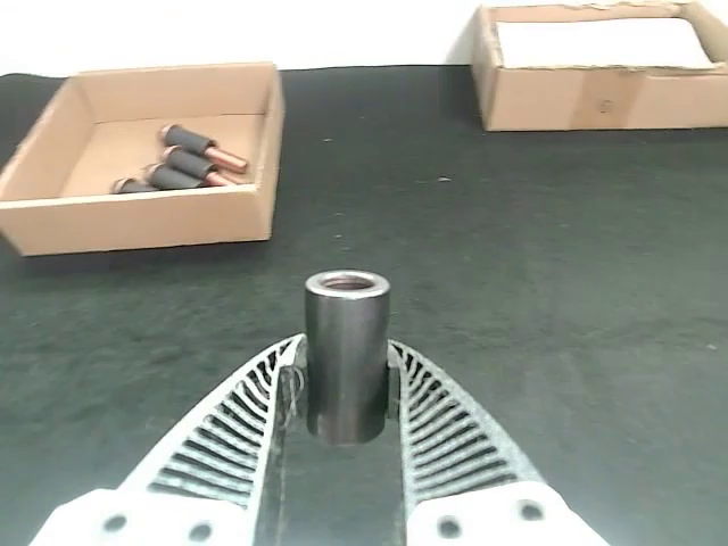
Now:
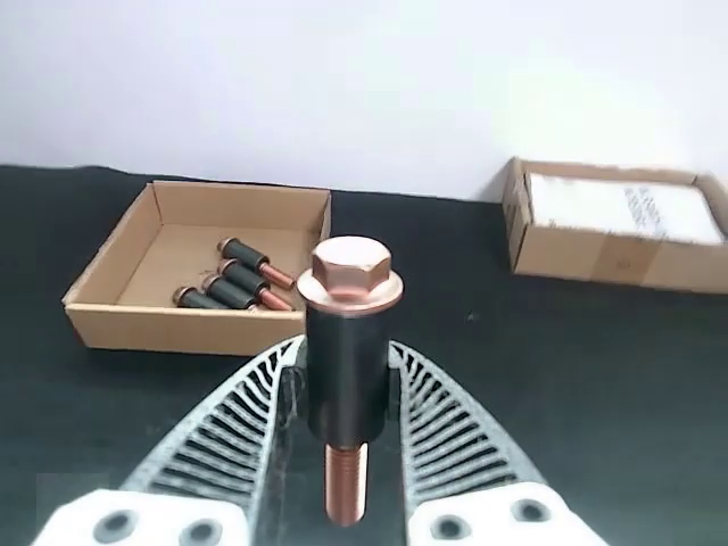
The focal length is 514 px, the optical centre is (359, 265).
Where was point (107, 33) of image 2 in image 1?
out of view
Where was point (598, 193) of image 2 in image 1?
[575, 34]
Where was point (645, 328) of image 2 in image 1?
[632, 169]
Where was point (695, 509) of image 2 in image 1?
[696, 338]
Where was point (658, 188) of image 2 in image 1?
[641, 22]
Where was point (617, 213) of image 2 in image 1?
[597, 50]
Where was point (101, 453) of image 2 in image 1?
[50, 357]
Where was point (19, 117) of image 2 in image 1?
out of view
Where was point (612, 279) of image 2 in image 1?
[594, 124]
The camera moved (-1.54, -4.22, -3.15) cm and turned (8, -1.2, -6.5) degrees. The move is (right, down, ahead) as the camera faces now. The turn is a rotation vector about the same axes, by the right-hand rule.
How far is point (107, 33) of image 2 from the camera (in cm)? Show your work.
Match in image 1: out of view, so can't triangulate
Depth by eye ≈ 44.9 cm
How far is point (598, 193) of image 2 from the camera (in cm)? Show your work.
Match in image 1: (575, 34)
Lens distortion: small
Without the rotation = (575, 34) rotated by (-8, 1.2, 6.5) degrees = (597, 139)
Disparity in y = 139 - 193 = -54 px
Pixels from centre = 139 - 265 = -126 px
Depth = (focal length * move down - pixels from centre * move ahead) / disparity = (514 * (-4.22) - (-126) * (-3.15)) / (-54) = (-2169.08 - 396.9) / (-54) = -2565.98 / (-54) = 47.5 cm
